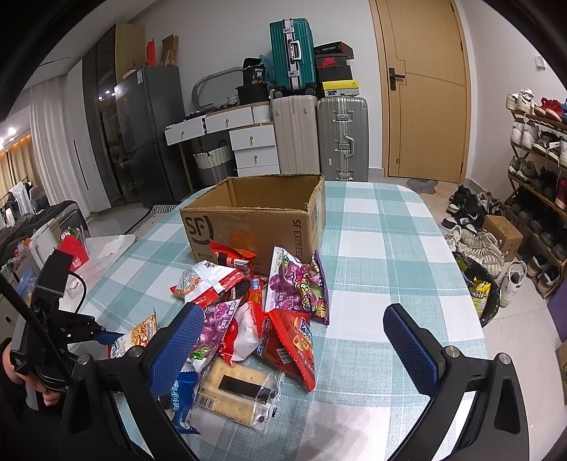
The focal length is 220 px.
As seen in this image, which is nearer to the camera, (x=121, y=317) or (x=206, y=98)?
(x=121, y=317)

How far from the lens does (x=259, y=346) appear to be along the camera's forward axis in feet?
0.64

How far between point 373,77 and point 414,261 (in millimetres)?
1927

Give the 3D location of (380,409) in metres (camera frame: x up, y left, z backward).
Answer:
(-0.155, -0.081, -0.150)

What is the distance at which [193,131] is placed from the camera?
1437 mm

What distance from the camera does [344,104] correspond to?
1.20m

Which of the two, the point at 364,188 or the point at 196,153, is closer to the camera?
the point at 364,188

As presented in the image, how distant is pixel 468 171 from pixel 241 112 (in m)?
2.26

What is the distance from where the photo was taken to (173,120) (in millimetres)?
1624

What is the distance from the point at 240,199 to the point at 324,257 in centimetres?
21.5

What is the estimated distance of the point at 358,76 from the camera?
1.42m

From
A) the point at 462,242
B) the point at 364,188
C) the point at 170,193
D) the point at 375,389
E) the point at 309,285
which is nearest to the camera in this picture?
the point at 375,389

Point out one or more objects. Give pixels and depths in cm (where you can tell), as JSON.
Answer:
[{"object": "open SF cardboard box", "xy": [255, 220], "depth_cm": 26.7}, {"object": "clear cracker pack", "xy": [237, 390]}, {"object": "round table", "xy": [390, 255], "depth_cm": 33.0}]

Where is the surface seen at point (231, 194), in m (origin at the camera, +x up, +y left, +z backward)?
(0.104, 0.127, -0.420)

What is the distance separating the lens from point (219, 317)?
0.705 feet

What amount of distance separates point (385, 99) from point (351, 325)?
203.1cm

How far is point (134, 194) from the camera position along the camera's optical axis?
6.707 feet

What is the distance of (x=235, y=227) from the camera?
11.11 inches
